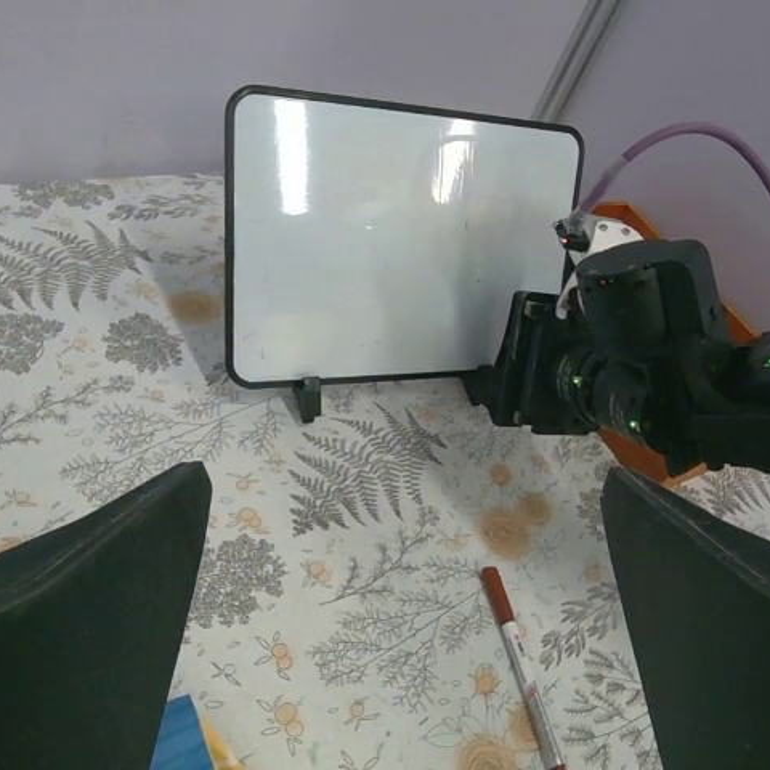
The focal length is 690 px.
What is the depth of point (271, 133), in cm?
46.7
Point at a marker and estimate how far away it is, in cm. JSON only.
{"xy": [493, 592], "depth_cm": 49.1}
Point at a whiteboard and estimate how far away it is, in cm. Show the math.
Location: (398, 201)
Edges: (404, 106), (404, 377)
Apparent size = 377 − 106 = 271 px
True size ≈ 20.7 cm
Depth = focal length × true size / apparent size = 690 × 20.7 / 271 = 52.7 cm
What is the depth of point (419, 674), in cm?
44.1
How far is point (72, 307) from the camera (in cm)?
53.4
